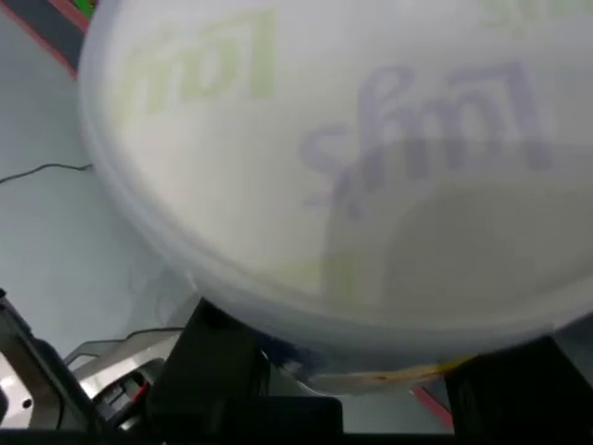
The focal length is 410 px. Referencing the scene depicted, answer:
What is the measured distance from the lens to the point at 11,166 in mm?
1380

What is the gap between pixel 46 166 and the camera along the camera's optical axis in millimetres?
1394

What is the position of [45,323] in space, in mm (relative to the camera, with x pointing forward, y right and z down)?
(1212, -731, 294)

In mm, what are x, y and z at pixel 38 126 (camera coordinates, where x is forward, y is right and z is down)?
(1448, -895, -334)

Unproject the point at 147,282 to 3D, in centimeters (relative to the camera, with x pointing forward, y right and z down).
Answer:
(124.8, -44.9, 18.2)

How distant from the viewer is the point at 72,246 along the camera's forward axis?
4.265 feet

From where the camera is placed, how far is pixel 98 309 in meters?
1.230

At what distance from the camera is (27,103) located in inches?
57.89

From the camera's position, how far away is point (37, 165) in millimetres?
1395

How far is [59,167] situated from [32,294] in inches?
17.04

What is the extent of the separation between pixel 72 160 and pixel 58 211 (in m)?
0.195

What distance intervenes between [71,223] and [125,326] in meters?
0.396

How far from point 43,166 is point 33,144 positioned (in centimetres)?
9.8

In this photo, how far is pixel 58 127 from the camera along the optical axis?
1457mm

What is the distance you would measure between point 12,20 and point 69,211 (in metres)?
0.826

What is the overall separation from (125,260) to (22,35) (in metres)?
0.991

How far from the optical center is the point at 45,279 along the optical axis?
4.127ft

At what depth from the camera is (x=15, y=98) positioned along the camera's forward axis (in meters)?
1.470
